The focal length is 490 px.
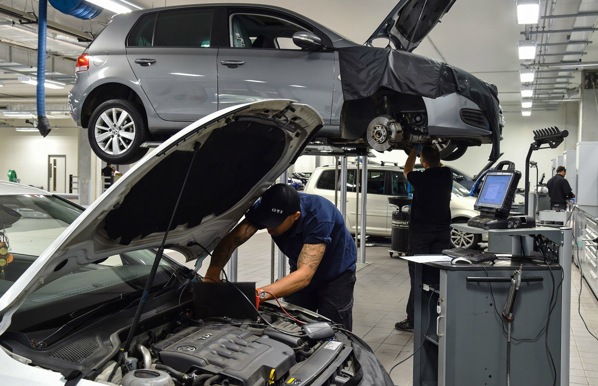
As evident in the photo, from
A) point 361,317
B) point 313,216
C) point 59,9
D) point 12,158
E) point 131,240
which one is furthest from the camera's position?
point 12,158

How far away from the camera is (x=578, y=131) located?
19723 millimetres

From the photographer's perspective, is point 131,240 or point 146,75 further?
point 146,75

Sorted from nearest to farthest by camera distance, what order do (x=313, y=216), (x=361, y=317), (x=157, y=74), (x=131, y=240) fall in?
(x=131, y=240) → (x=313, y=216) → (x=157, y=74) → (x=361, y=317)

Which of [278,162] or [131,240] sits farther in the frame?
[278,162]

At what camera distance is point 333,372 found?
187 cm

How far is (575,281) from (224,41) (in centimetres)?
671

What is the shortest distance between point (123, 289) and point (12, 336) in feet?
2.05

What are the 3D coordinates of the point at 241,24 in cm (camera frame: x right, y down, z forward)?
(-54, -159, 461)

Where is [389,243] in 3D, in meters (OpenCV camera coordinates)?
(2.11, 1.18, 11.43)

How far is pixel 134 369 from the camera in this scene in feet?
5.71

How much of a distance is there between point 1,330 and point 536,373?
2825 millimetres

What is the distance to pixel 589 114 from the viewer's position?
15.2m

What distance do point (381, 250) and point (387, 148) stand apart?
648 cm

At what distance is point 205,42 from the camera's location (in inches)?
178

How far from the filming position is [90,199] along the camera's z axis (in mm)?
16225

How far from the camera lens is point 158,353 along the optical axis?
1.88 m

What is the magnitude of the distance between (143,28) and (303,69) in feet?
5.24

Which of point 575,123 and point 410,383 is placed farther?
point 575,123

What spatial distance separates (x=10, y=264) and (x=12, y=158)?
95.8 ft

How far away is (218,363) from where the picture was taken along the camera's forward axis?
1.77 meters

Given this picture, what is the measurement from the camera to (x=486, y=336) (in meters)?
2.96

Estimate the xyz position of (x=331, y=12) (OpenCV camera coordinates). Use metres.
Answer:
(0.65, -3.57, 9.66)
